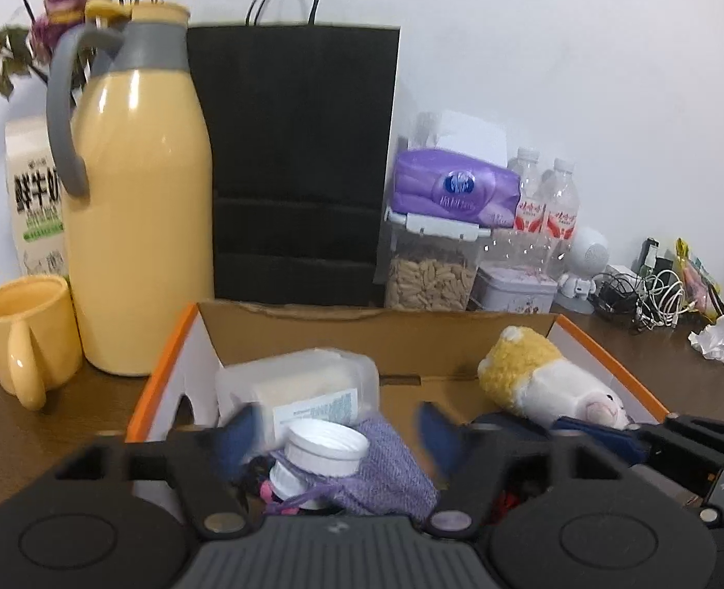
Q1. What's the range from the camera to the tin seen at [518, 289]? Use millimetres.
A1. 450 millimetres.

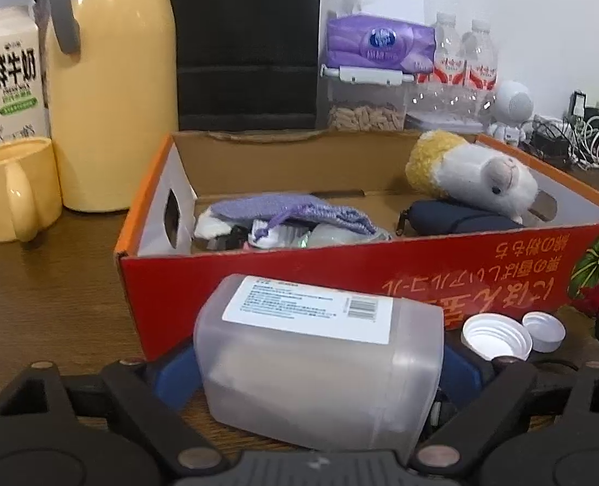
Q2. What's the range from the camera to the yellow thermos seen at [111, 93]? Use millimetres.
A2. 323 millimetres.

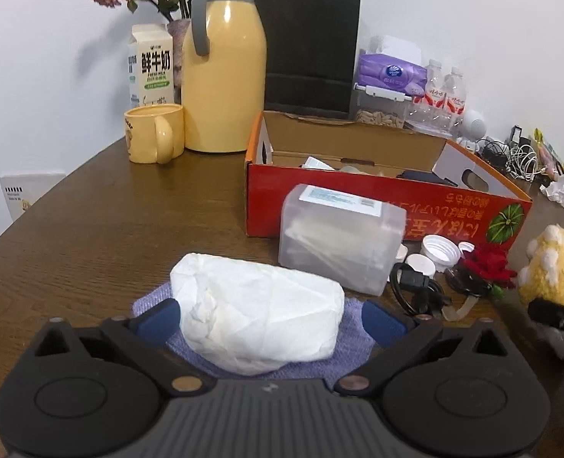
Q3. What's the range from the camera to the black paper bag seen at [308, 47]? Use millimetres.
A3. 465 millimetres.

